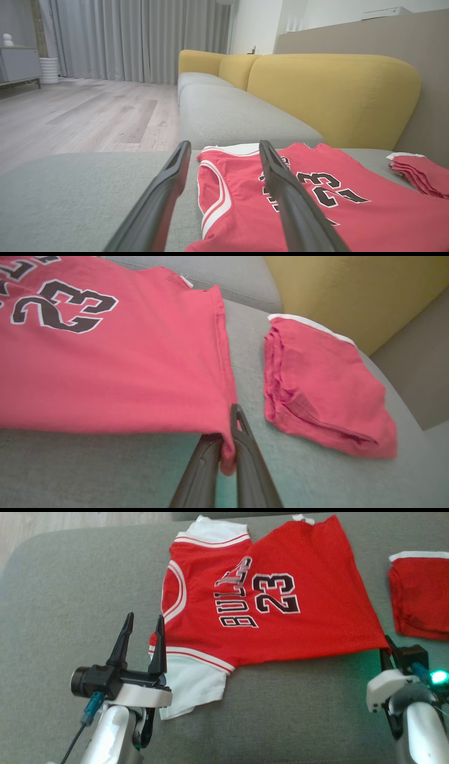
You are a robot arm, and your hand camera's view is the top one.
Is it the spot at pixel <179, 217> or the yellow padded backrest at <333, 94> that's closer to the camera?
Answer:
spot at pixel <179, 217>
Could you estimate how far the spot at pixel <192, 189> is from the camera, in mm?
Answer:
262
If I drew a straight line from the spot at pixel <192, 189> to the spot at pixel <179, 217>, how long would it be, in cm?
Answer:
5.5
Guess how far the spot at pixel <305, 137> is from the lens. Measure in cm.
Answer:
65.5
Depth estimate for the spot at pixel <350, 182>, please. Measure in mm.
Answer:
299
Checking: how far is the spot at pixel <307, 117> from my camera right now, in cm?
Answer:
85.6
